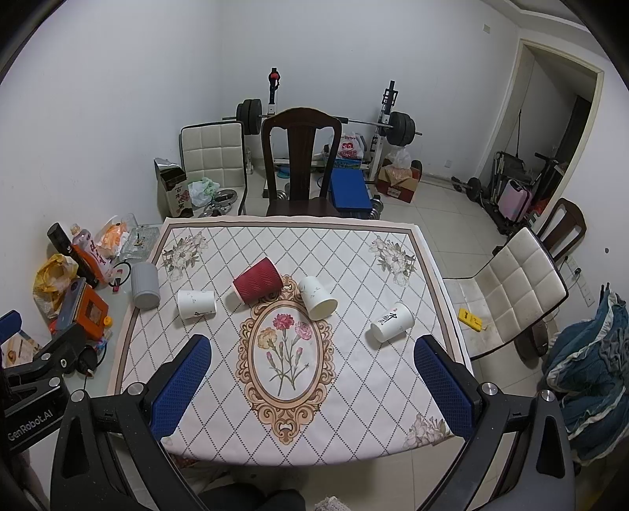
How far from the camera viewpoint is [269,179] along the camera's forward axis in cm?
128.7

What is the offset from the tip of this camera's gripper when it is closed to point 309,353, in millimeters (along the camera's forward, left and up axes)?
(387, 8, -156)

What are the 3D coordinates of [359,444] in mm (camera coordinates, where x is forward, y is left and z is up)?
(391, -95, -361)

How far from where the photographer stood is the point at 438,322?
0.585m

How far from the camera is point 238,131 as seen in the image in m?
1.188

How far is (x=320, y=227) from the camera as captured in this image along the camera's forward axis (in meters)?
0.775

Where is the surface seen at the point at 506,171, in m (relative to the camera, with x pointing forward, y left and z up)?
(2.038, -2.319, 1.137)

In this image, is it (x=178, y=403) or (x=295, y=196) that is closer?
(x=178, y=403)

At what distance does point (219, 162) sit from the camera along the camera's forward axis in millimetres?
1302

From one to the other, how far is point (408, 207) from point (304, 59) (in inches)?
66.53

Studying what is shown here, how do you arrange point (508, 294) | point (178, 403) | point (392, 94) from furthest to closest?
point (392, 94), point (508, 294), point (178, 403)

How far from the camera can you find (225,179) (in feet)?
4.510

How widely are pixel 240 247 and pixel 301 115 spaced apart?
32.53 inches

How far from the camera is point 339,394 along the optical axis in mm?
462

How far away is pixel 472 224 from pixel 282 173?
2.070 meters

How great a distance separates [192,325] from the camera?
52.8 centimetres

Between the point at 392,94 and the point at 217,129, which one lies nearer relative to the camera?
the point at 217,129

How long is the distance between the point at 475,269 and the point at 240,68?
2.671m

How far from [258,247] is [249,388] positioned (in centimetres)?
40.2

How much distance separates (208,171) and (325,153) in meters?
1.172

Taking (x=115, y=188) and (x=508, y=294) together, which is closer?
(x=115, y=188)

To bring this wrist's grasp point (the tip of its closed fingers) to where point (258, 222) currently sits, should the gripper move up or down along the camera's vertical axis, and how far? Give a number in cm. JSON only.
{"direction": "up", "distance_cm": 18.1}

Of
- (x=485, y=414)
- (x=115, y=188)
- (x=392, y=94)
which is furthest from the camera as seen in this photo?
(x=392, y=94)

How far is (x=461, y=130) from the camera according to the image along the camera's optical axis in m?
2.048

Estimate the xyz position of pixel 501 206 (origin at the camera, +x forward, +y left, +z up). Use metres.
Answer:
(2.140, -2.211, 0.709)

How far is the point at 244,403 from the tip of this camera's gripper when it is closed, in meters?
0.414

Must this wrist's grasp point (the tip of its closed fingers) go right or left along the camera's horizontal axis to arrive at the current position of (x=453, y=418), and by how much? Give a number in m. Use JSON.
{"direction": "right", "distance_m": 0.052}
